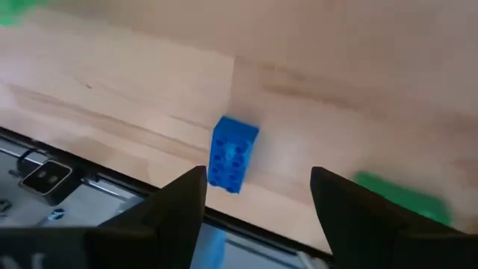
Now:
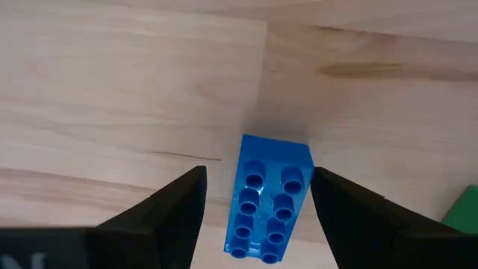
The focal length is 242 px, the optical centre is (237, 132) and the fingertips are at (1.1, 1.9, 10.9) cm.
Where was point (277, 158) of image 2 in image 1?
[233, 132]
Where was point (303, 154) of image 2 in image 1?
[251, 133]
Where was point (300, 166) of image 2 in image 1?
[247, 140]
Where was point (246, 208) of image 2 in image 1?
[216, 157]
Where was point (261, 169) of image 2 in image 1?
[222, 136]
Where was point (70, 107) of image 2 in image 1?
[130, 85]
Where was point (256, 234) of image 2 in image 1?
[222, 173]
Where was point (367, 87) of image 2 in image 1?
[290, 101]
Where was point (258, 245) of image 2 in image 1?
[223, 180]
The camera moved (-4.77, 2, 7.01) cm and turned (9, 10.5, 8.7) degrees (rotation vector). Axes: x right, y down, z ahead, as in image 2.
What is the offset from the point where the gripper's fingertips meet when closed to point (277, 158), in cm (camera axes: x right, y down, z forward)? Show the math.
In image 1: (233, 132)
Lens distortion: small
With the camera's turn undone = (233, 132) rotated by (-9, -10.5, -8.7) degrees = (191, 175)
Disparity in x = 191 - 277 = -86 px
Pixels from centre = 191 - 237 = -46 px
Depth = (focal length * move right - pixels from centre * move ahead) / disparity = (242 * (-4.77) - (-46) * 7.01) / (-86) = (-1154.34 - (-322.46)) / (-86) = -831.88 / (-86) = 9.7 cm
Right of the camera = (x - centre x) * depth / focal length = (277 - 237) * 9.7 / 242 = 1.6 cm
Down from the camera = (y - centre y) * depth / focal length = (158 - 132) * 9.7 / 242 = 1.0 cm
Offset = (right, down, depth) - fingertips = (1.6, 1.0, 9.7) - (1.1, 1.9, 10.9) = (0.5, -0.9, -1.2) cm
Would the fingertips close on that exact spot? maybe
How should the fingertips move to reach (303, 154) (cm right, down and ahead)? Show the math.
In image 1: (251, 133)
Lens distortion: small
With the camera's turn undone = (251, 133) rotated by (-9, -10.5, -8.7) degrees = (209, 173)
Disparity in x = 209 - 303 = -94 px
Pixels from centre = 209 - 237 = -28 px
Depth = (focal length * move right - pixels from centre * move ahead) / disparity = (242 * (-4.77) - (-28) * 7.01) / (-94) = (-1154.34 - (-196.28)) / (-94) = -958.06 / (-94) = 10.2 cm
Right of the camera = (x - centre x) * depth / focal length = (303 - 237) * 10.2 / 242 = 2.8 cm
Down from the camera = (y - centre y) * depth / focal length = (154 - 132) * 10.2 / 242 = 0.9 cm
Offset = (right, down, depth) - fingertips = (2.8, 0.9, 10.2) - (1.1, 1.9, 10.9) = (1.7, -1.0, -0.7) cm
Would the fingertips close on that exact spot? maybe
